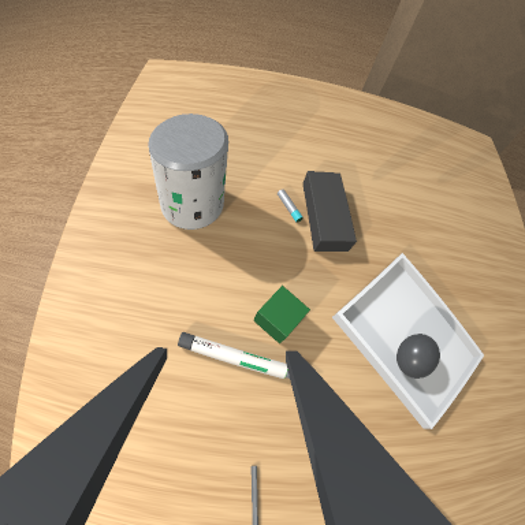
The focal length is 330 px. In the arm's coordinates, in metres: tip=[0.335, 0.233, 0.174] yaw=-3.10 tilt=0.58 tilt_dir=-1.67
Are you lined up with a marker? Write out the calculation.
Marker: pixel (233, 356)
Going straight down, the gripper lands at: (219, 377)
Offset right in the image ~ 0.012 m
Offset up in the image ~ 0.020 m
Image right, in the arm's axes = (cos(yaw), sin(yaw)) = (cos(-3.10), sin(-3.10)) = (-0.999, -0.042)
Image up, in the arm's axes = (-sin(yaw), cos(yaw)) = (0.042, -0.999)
Move = offset right * image right + offset up * image up = 0.012 * (-0.999, -0.042) + 0.020 * (0.042, -0.999) = (-0.011, -0.020) m
Goal = tip + move = (0.335, 0.233) + (-0.011, -0.020) = (0.324, 0.213) m
Length of the move = sqrt((-0.011)**2 + (-0.020)**2) = 0.023 m
Lined up (within 0.02 m)? 0.023 >= 0.02, so no
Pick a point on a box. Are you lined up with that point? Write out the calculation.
Box: pixel (328, 212)
Going straight down, the gripper lands at: (219, 377)
Offset right in the image ~ 0.114 m
Offset up in the image ~ 0.178 m
Image right, in the arm's axes = (cos(yaw), sin(yaw)) = (cos(-3.10), sin(-3.10)) = (-0.999, -0.042)
Image up, in the arm's axes = (-sin(yaw), cos(yaw)) = (0.042, -0.999)
Move = offset right * image right + offset up * image up = 0.114 * (-0.999, -0.042) + 0.178 * (0.042, -0.999) = (-0.106, -0.183) m
Goal = tip + move = (0.335, 0.233) + (-0.106, -0.183) = (0.229, 0.050) m
Length of the move = sqrt((-0.106)**2 + (-0.183)**2) = 0.211 m
Lined up (within 0.02 m)? 0.211 >= 0.02, so no
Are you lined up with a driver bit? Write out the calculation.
Driver bit: pixel (254, 495)
Going straight down, the gripper lands at: (219, 377)
Offset right in the image ~ 0.035 m
Offset up in the image ~ -0.117 m
Image right, in the arm's axes = (cos(yaw), sin(yaw)) = (cos(-3.10), sin(-3.10)) = (-0.999, -0.042)
Image up, in the arm's axes = (-sin(yaw), cos(yaw)) = (0.042, -0.999)
Move = offset right * image right + offset up * image up = 0.035 * (-0.999, -0.042) + (-0.117) * (0.042, -0.999) = (-0.040, 0.115) m
Goal = tip + move = (0.335, 0.233) + (-0.040, 0.115) = (0.295, 0.348) m
Length of the move = sqrt((-0.040)**2 + 0.115**2) = 0.122 m
Lined up (within 0.02 m)? 0.122 >= 0.02, so no
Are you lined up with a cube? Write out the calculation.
Cube: pixel (280, 315)
Going straight down, the gripper lands at: (219, 377)
Offset right in the image ~ 0.053 m
Offset up in the image ~ 0.056 m
Image right, in the arm's axes = (cos(yaw), sin(yaw)) = (cos(-3.10), sin(-3.10)) = (-0.999, -0.042)
Image up, in the arm's axes = (-sin(yaw), cos(yaw)) = (0.042, -0.999)
Move = offset right * image right + offset up * image up = 0.053 * (-0.999, -0.042) + 0.056 * (0.042, -0.999) = (-0.051, -0.058) m
Goal = tip + move = (0.335, 0.233) + (-0.051, -0.058) = (0.284, 0.175) m
Length of the move = sqrt((-0.051)**2 + (-0.058)**2) = 0.077 m
Lined up (within 0.02 m)? 0.077 >= 0.02, so no
